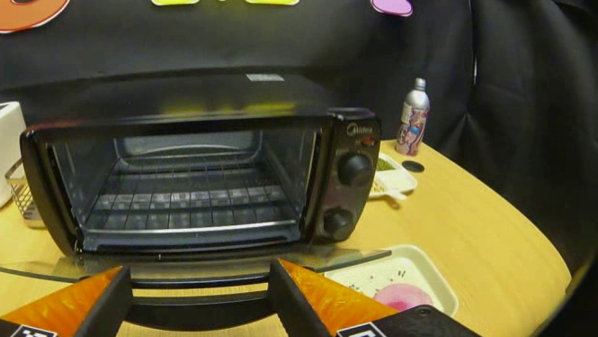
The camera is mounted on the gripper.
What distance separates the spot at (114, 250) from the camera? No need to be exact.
23 centimetres
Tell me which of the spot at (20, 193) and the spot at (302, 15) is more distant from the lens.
the spot at (302, 15)
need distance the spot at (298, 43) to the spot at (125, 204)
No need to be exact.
51 centimetres
